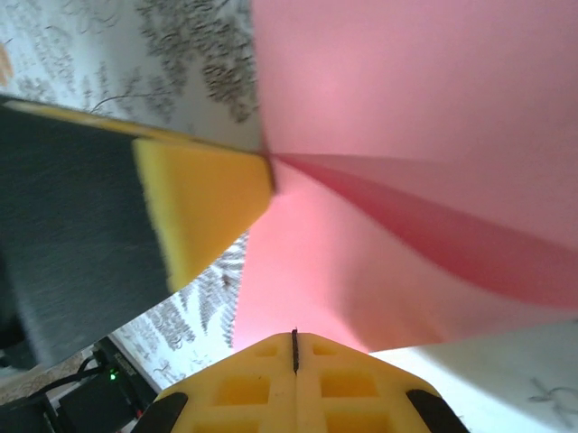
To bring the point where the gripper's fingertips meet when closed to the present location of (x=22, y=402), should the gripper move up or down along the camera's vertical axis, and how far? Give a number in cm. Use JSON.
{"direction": "down", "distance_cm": 13.9}

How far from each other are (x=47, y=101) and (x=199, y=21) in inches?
7.53

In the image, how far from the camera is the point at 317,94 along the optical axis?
84mm

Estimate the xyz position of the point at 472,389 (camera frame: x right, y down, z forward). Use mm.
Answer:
(44, 42, 84)

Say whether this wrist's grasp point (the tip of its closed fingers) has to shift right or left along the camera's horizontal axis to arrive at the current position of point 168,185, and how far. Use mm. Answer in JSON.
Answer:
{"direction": "left", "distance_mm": 27}

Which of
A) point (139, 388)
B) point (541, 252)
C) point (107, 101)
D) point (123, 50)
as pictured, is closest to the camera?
point (541, 252)

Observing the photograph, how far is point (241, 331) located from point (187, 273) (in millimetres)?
88

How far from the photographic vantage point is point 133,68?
0.457 feet

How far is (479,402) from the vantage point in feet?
0.277

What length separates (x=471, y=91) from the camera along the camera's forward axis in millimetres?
61

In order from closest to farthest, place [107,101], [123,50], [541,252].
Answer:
[541,252] < [123,50] < [107,101]

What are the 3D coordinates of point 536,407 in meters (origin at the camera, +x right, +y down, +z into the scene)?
(0.052, 0.041, 0.075)

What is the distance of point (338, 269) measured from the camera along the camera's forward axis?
0.332 ft

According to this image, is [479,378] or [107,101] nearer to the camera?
[479,378]

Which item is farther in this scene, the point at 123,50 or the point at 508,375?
the point at 123,50

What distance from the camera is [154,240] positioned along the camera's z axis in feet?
0.250

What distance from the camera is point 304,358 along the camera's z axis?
75 millimetres

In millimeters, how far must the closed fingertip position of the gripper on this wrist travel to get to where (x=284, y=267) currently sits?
32

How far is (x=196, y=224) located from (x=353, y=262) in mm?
43

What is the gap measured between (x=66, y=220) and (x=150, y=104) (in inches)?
3.33

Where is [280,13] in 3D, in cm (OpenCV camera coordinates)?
(-0.3, -4.8, 8.3)

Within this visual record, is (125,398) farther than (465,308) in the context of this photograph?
Yes

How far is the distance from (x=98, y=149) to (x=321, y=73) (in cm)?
5.0

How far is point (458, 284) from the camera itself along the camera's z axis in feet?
0.252

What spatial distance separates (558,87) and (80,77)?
0.203 metres

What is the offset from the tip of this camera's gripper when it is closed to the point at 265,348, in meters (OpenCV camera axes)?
(-0.007, -0.005, -0.013)

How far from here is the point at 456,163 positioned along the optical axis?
6.8 cm
